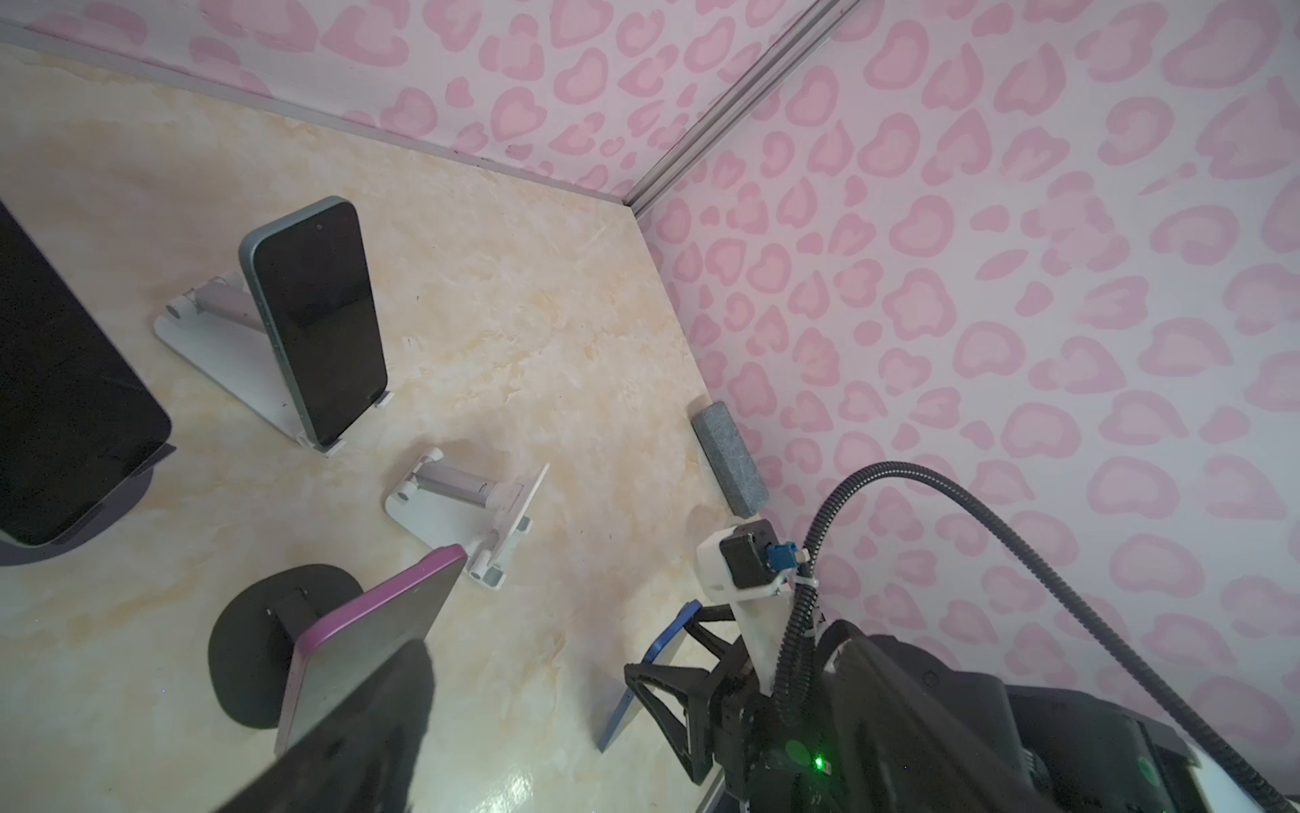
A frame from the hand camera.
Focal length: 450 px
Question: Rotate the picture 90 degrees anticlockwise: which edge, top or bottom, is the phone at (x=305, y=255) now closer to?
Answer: bottom

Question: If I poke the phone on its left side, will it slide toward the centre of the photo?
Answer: yes

